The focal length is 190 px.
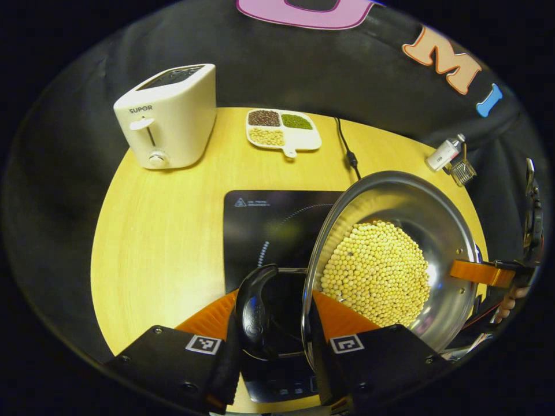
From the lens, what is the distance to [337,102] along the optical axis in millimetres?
379

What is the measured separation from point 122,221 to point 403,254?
0.394 m

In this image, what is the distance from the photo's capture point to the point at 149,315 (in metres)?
0.157

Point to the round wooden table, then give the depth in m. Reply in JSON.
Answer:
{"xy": [160, 242], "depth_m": 0.206}

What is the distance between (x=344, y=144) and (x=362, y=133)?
0.417 ft

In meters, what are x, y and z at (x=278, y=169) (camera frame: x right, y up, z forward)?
(0.002, 0.076, 0.310)

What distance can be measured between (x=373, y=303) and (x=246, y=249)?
16.3cm

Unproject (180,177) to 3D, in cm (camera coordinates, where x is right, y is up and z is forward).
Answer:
(-15.2, 5.4, 25.6)

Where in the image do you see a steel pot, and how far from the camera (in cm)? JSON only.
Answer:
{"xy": [426, 208], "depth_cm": 18.0}

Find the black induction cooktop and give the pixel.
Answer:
(264, 225)

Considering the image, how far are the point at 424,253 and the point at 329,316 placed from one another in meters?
0.204

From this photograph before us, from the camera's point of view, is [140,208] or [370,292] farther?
[140,208]

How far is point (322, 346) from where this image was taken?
6.3cm

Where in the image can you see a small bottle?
[444, 153]

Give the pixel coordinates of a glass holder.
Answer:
(462, 171)

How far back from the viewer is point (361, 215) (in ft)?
0.633

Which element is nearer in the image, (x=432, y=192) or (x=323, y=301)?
(x=323, y=301)

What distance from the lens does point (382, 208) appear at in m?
0.197

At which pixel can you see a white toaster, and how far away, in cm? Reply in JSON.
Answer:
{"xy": [169, 115], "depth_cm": 15.7}

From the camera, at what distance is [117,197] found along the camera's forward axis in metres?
0.214

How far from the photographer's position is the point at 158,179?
0.246 meters

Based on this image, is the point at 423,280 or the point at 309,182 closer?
the point at 423,280

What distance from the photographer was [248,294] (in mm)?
106
